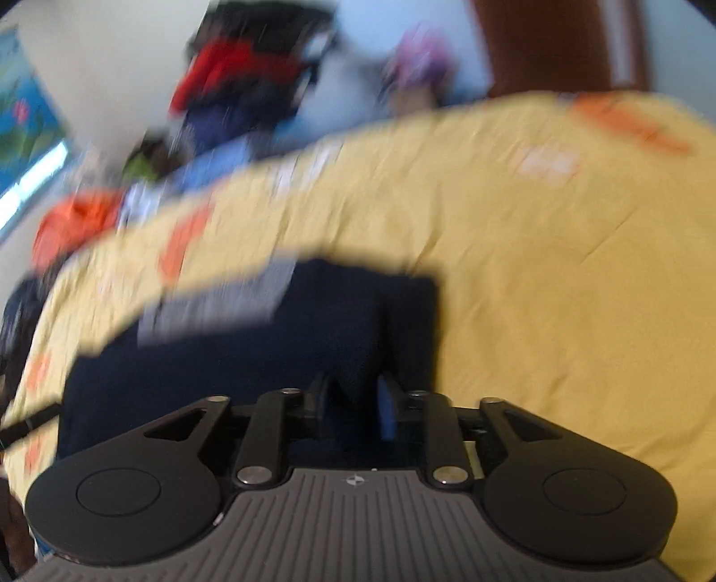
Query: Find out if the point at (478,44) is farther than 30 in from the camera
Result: Yes.
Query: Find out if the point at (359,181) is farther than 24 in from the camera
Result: No.
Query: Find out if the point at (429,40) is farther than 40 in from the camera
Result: Yes.
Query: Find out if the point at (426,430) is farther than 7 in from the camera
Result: No.
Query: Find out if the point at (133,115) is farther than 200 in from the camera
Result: No.
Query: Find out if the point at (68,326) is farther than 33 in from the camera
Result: No.
